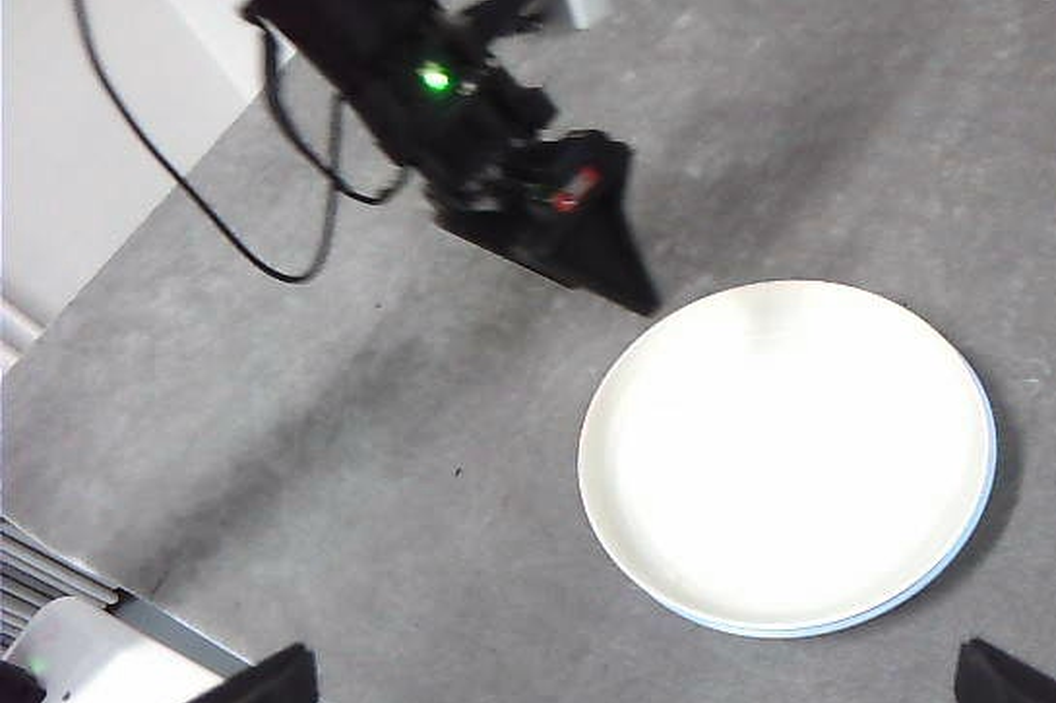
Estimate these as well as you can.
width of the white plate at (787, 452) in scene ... 0.213 m.
